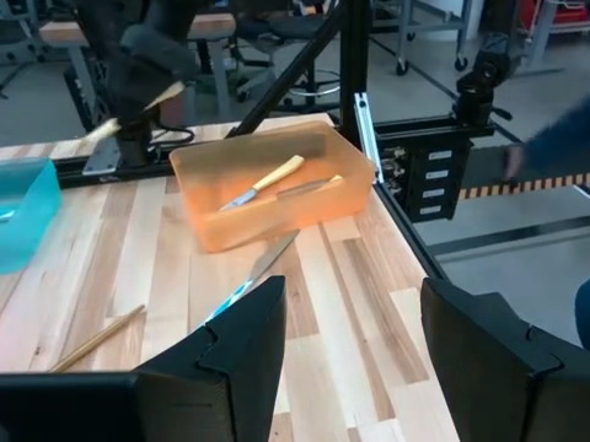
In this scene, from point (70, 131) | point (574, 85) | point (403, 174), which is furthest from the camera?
point (574, 85)

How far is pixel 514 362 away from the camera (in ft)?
0.203

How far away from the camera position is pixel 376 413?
337 mm

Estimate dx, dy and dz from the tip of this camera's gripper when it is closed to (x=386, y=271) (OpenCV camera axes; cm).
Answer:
(9.3, 4.1, 36.1)

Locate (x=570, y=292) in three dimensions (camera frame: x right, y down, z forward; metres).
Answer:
(1.125, 0.293, 1.543)

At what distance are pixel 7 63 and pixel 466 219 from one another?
4532mm

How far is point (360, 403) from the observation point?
0.345 metres

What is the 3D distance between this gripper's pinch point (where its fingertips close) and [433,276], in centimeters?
38.2

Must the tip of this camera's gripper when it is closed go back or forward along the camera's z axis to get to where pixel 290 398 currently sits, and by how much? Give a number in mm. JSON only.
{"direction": "forward", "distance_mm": 244}

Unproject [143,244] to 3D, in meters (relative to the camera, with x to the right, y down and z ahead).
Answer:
(-0.199, 0.032, 0.534)

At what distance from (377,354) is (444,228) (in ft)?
5.468

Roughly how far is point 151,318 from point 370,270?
0.251 metres

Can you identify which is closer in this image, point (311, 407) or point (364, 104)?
point (311, 407)

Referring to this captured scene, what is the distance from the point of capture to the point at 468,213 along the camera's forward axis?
200.4cm

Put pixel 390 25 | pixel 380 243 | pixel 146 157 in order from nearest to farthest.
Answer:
1. pixel 380 243
2. pixel 146 157
3. pixel 390 25

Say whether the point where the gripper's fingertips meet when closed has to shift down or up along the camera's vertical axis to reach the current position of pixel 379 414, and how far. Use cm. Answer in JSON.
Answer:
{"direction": "down", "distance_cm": 14.7}

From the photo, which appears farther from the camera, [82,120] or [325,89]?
[325,89]

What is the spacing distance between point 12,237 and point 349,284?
0.405m

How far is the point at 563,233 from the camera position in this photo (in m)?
1.834

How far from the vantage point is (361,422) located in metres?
0.331

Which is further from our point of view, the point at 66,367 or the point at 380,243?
the point at 380,243

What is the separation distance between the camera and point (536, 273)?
5.379 ft

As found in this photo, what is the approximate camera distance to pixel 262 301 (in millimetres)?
88

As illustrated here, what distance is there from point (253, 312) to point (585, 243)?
2.177 m

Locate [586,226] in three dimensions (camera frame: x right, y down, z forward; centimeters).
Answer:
(144.1, 2.7, 186.7)

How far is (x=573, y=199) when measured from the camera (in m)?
2.049

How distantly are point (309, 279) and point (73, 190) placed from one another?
16.77 inches
